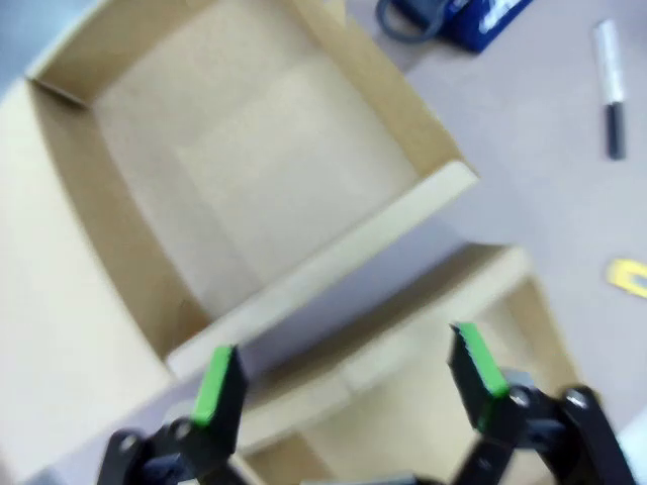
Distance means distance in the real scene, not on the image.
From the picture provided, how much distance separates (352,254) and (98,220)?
156 millimetres

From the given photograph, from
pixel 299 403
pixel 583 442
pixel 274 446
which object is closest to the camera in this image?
pixel 583 442

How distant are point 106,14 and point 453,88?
10.47 inches

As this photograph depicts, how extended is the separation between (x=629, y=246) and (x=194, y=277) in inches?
14.80

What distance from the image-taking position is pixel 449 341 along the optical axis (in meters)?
0.258

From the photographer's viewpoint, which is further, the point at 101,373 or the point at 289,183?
the point at 289,183

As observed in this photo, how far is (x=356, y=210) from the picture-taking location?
25.7cm

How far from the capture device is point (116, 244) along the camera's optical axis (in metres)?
0.204

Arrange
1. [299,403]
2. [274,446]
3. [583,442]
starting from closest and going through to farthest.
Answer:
[583,442], [299,403], [274,446]

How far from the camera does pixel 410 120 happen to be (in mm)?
203

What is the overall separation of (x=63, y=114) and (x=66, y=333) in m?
0.162

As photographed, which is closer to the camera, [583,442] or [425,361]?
[583,442]

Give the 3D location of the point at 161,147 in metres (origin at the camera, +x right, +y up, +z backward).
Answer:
(-0.128, 0.079, -0.262)

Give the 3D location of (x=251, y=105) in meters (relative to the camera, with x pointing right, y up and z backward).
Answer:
(-0.054, 0.107, -0.258)

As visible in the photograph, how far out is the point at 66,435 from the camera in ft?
0.570

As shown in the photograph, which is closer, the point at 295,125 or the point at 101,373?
the point at 101,373

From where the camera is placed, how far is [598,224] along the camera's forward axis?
9.92 inches

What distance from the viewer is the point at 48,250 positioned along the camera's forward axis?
176 millimetres

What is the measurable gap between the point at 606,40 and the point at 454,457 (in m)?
0.423

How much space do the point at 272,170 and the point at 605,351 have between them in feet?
1.084

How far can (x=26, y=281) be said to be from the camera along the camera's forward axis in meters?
0.173

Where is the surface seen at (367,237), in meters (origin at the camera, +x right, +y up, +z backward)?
(0.020, 0.005, -0.169)

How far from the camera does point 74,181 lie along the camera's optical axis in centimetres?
19.2
